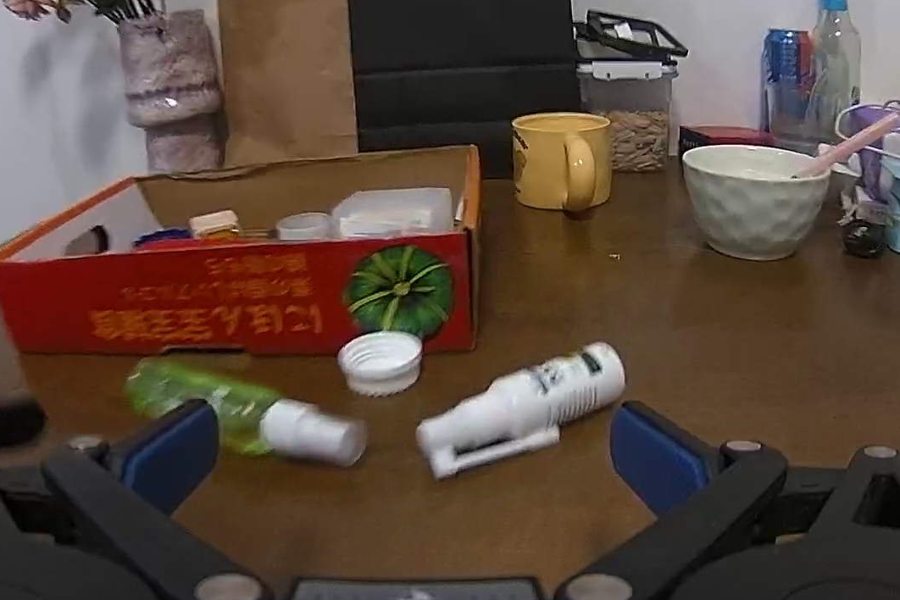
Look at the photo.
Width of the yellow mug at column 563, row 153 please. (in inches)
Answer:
3.5 in.
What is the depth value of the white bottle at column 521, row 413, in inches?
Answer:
10.0 in.
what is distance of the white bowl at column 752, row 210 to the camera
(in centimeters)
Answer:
39.2 cm.
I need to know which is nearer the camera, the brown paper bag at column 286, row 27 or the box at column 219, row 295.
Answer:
The box.
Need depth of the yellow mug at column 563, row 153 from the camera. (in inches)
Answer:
21.3 in.
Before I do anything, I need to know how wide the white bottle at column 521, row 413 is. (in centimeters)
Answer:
3.4 cm.
